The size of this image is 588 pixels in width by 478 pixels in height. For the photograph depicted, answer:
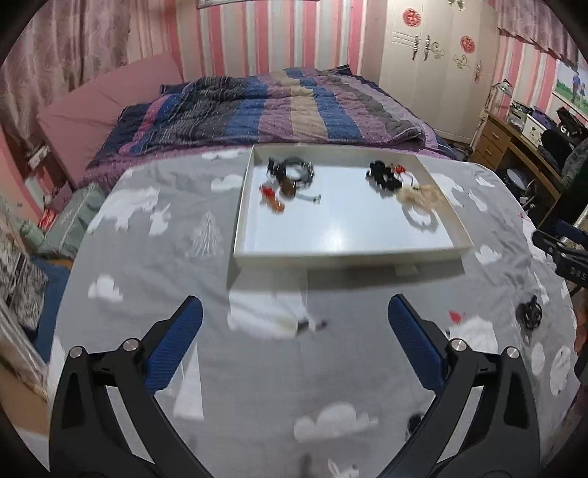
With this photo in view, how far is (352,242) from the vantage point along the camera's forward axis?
0.30 m

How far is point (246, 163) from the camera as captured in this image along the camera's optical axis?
16.19 inches

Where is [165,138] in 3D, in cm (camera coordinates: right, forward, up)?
(-68.7, 100.2, 51.7)

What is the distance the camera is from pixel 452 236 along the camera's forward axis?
11.98 inches

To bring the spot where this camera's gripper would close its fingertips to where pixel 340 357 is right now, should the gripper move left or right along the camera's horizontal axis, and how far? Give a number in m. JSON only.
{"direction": "right", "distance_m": 0.048}

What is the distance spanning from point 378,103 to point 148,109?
5.205 ft

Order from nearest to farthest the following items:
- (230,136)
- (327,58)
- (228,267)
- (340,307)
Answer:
(340,307) → (228,267) → (230,136) → (327,58)

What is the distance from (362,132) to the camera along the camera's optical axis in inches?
39.00

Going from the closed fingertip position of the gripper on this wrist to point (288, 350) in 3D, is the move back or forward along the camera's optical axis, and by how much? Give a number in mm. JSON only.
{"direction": "forward", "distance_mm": 79}

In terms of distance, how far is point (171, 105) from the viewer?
119.7 centimetres

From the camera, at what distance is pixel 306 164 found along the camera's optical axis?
1.264 feet

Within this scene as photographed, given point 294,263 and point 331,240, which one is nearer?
point 294,263

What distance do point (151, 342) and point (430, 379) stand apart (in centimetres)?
10.7

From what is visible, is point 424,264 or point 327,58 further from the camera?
point 327,58

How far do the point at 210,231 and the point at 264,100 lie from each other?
51.80 inches

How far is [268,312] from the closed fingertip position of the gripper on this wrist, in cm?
12.0

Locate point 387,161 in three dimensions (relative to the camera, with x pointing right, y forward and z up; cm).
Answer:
(18.9, 41.5, 14.7)

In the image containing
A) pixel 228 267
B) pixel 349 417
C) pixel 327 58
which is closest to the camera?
pixel 349 417

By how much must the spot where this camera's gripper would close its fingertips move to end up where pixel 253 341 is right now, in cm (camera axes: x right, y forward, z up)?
(-4.1, 8.4, -7.5)

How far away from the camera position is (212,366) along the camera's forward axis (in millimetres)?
193

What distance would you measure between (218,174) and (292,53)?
8.469 ft

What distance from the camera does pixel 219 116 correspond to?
3.679 ft

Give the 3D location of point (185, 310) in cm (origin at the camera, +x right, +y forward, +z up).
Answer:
(-5.0, 9.3, -3.5)

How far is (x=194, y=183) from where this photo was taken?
14.64 inches

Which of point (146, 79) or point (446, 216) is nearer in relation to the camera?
point (446, 216)

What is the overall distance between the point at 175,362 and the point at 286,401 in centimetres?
15.1

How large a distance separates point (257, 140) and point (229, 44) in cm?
204.0
